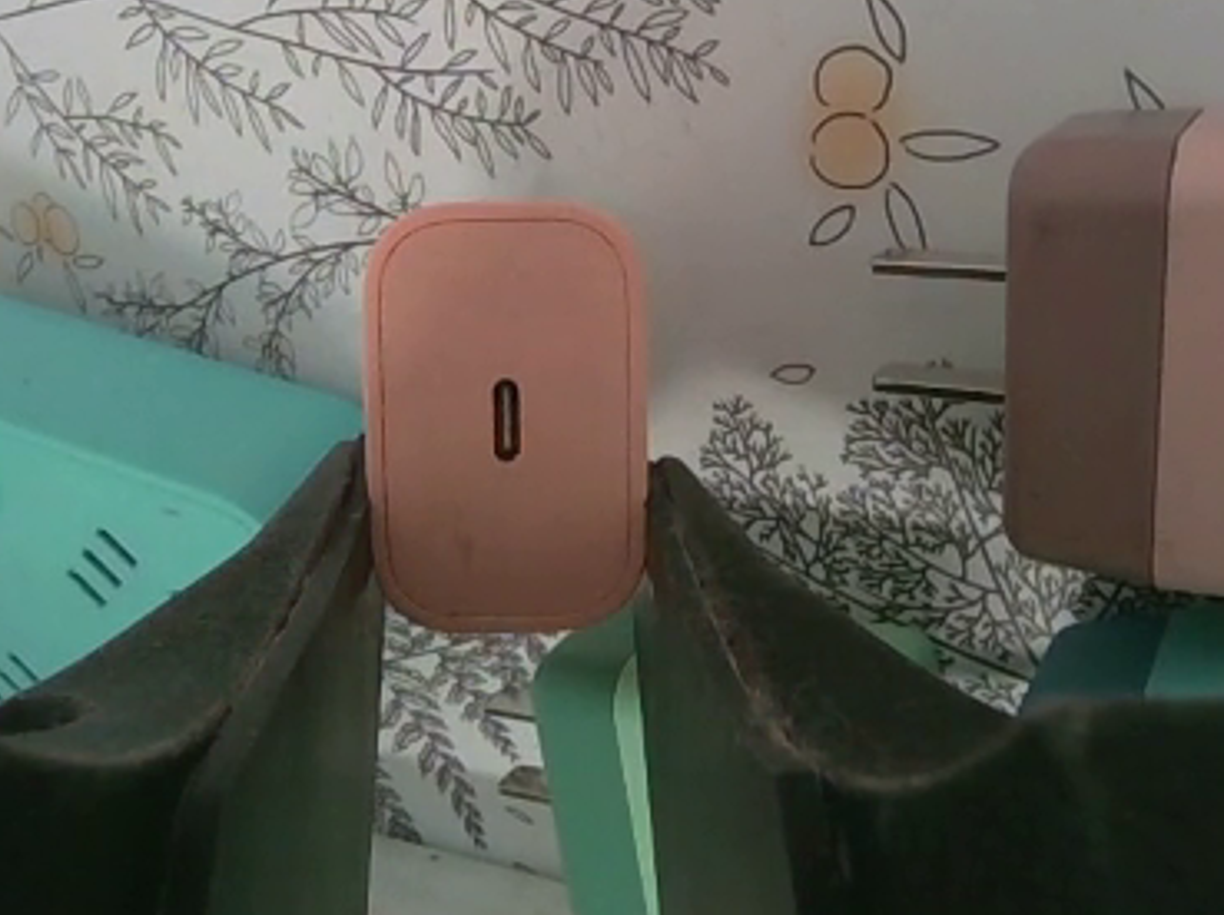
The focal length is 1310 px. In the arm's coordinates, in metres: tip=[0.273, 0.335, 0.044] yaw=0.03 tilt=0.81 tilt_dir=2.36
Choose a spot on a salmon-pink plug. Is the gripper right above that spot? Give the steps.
Salmon-pink plug: pixel (505, 416)
Spot straight below the gripper: (660, 403)
Offset right in the image ≈ 0.010 m (measured parallel to the ground, though from here the point appears left of the landing spot)
Offset up in the image ≈ 0.016 m
Image right, in the arm's axes = (cos(yaw), sin(yaw)) = (cos(0.03), sin(0.03)) = (1.000, 0.030)
Image up, in the arm's axes = (-sin(yaw), cos(yaw)) = (-0.030, 1.000)
Move = offset right * image right + offset up * image up = 0.010 * (1.000, 0.030) + 0.016 * (-0.030, 1.000) = (0.010, 0.016) m
Target = tip + move = (0.273, 0.335) + (0.010, 0.016) = (0.283, 0.351) m
Length of the move = sqrt(0.010^2 + 0.016^2) = 0.019 m
Lined up (within 0.02 m)? 0.019 < 0.02, so yes
